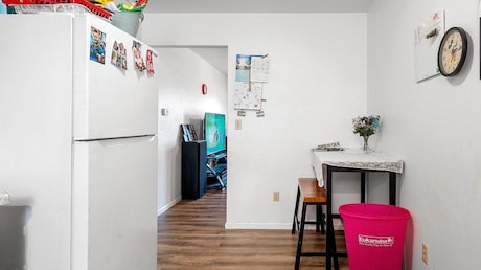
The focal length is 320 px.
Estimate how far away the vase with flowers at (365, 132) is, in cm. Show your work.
Opposite edges: (366, 116), (366, 151)
Actual size ~ 32.9 cm
Size in pixels = 151 - 116 = 35 px
Depth = focal length * actual size / size in pixels = 320 * 32.9 / 35 = 300.8 cm
